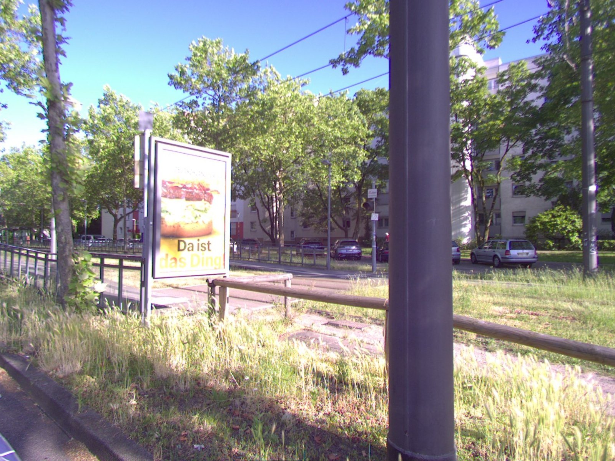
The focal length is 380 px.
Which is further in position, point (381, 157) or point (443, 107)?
point (381, 157)

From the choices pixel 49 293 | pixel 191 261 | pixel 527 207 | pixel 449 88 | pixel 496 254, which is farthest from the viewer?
pixel 527 207

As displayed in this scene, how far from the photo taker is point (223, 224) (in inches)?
240

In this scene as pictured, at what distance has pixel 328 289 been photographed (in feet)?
35.0

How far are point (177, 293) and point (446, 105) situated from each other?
28.4ft

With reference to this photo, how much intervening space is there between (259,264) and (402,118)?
16.9 m

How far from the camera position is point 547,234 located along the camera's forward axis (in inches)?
1345

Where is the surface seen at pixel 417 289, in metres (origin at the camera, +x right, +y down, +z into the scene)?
(2.91, 1.54, 10.46)

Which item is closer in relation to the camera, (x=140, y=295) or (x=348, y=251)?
(x=140, y=295)

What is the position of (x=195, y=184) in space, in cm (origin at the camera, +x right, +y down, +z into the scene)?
(-170, -68, 570)

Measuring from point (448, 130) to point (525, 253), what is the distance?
805 inches

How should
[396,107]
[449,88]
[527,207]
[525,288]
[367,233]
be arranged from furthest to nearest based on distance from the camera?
1. [367,233]
2. [527,207]
3. [525,288]
4. [396,107]
5. [449,88]

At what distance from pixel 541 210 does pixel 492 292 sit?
110ft

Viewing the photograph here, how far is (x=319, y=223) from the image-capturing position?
50200 mm

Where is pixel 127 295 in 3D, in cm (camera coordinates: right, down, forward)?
(-425, 149, 878)

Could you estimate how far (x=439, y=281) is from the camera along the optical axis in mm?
11302

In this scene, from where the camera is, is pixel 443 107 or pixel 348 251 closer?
pixel 443 107

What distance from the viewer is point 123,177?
35908mm

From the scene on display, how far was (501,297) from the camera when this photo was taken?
9.12 metres

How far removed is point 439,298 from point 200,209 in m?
5.28

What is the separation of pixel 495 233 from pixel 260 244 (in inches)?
1186

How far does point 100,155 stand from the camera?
27.6 metres

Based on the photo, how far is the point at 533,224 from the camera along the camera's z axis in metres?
35.0
